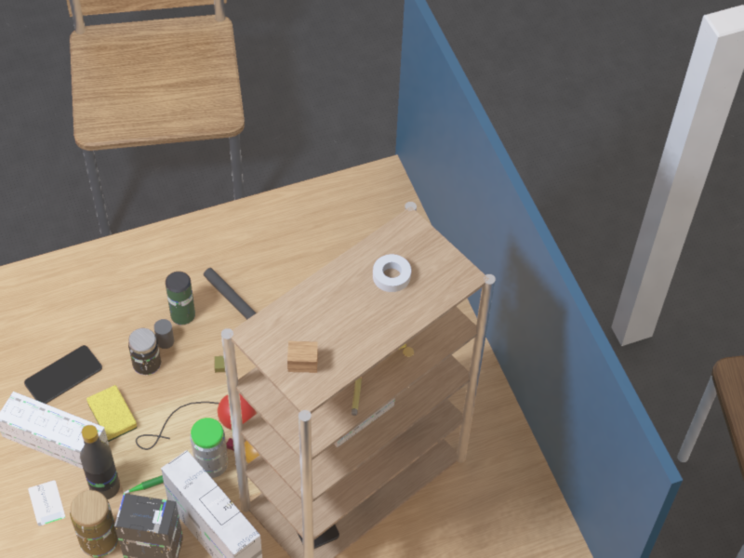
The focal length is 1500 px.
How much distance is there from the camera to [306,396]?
92.69 inches

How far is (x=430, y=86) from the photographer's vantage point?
10.024 feet

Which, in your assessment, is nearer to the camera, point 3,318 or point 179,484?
point 179,484

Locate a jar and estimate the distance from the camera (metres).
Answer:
[144,352], 3.037 metres

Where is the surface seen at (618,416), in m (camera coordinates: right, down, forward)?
(0.419, 0.233, 2.553)

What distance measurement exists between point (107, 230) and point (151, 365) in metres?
1.19

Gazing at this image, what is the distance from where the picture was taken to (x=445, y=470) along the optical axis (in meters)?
3.01

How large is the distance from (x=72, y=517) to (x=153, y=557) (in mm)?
175

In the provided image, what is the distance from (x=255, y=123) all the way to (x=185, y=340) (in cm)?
147.1

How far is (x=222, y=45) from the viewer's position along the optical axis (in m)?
4.06

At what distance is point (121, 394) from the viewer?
306.1 centimetres

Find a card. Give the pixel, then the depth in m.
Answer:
(46, 503), 2.949 m

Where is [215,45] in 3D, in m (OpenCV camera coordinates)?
(-0.423, -0.631, 4.062)

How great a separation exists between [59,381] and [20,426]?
16.2 cm

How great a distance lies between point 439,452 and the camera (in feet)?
9.92

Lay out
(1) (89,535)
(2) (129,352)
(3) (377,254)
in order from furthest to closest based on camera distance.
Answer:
(2) (129,352), (1) (89,535), (3) (377,254)

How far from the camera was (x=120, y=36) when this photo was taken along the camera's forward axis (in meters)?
4.07

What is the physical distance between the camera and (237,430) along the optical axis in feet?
8.75

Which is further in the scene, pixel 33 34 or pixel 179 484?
pixel 33 34
